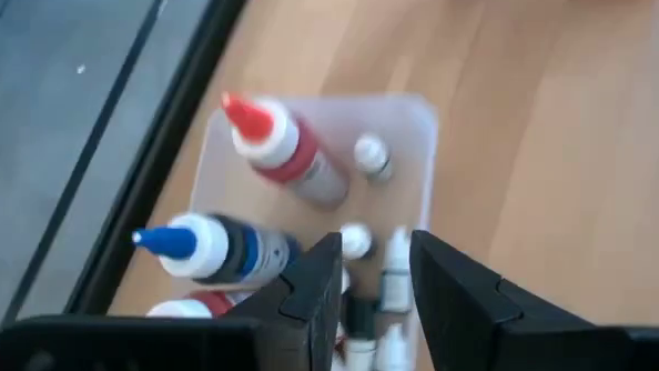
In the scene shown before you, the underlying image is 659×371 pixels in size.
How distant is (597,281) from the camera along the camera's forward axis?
0.611 feet

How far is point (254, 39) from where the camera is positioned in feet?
0.967

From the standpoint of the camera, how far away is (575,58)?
21.7 centimetres

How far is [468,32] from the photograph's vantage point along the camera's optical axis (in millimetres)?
242

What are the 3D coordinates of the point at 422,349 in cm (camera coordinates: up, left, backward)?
(-9.4, -5.3, -20.3)

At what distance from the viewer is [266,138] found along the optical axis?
157mm

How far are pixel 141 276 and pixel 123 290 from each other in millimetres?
19

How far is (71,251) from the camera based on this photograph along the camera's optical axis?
103.0cm

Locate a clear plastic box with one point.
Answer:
(417, 126)

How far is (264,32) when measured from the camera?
29.3 cm

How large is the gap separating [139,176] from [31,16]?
5.250ft

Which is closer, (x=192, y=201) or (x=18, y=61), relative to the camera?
(x=192, y=201)

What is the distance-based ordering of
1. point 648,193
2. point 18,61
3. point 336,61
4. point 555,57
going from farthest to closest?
point 18,61, point 336,61, point 555,57, point 648,193

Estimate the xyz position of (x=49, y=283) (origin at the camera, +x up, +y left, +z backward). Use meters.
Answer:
(-0.280, 0.799, -1.024)

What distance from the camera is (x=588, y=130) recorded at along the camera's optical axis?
0.673 ft

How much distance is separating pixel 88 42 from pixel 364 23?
1.362 metres

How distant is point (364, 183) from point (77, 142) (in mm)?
1242

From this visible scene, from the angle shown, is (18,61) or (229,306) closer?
(229,306)
